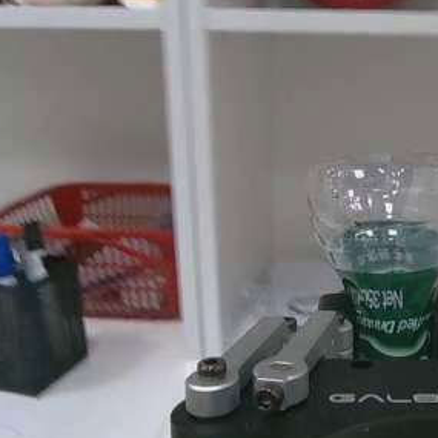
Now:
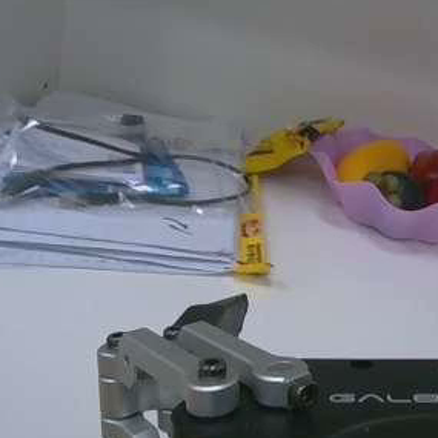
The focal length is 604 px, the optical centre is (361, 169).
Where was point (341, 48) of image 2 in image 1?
out of view
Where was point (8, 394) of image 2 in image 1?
out of view
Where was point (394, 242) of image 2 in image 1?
out of view
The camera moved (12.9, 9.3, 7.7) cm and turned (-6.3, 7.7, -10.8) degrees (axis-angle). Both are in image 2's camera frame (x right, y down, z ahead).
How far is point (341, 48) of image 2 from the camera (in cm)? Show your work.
Same point in image 1: out of view, so can't triangulate
Depth by eye ≈ 71.3 cm
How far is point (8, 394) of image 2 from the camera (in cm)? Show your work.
Same point in image 1: out of view, so can't triangulate
Depth by eye ≈ 31.8 cm
